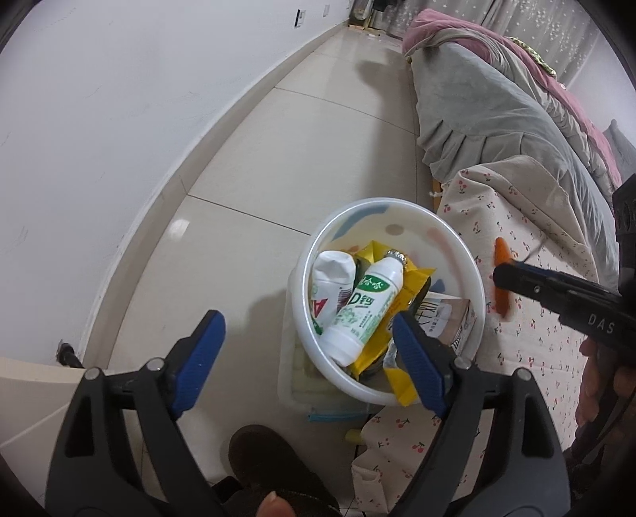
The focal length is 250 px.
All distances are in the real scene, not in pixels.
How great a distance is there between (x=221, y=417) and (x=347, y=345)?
0.350 m

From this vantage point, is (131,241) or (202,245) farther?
(202,245)

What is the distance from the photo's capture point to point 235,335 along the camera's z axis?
431mm

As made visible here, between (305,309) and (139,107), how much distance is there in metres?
0.404

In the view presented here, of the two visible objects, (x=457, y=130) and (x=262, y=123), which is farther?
(x=262, y=123)

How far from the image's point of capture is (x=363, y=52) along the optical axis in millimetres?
1212

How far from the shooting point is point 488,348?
0.170m

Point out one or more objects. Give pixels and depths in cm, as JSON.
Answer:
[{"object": "green-labelled bottle", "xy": [364, 310], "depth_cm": 19.5}, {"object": "white bin", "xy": [475, 278], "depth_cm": 20.1}]

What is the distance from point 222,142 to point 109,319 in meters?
0.533

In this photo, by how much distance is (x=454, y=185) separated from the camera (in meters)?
0.292

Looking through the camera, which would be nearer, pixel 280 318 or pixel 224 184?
pixel 280 318

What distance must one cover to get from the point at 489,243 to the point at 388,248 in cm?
12.3

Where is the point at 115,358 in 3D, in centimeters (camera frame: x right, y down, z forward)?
(-40.0, 22.6, 35.4)

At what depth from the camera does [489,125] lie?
0.302 m

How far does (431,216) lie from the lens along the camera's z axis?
22.3 cm

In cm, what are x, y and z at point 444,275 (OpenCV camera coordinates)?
(15.2, 2.9, 24.3)

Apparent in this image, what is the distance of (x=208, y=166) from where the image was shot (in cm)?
58.3

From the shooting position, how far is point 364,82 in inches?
37.42
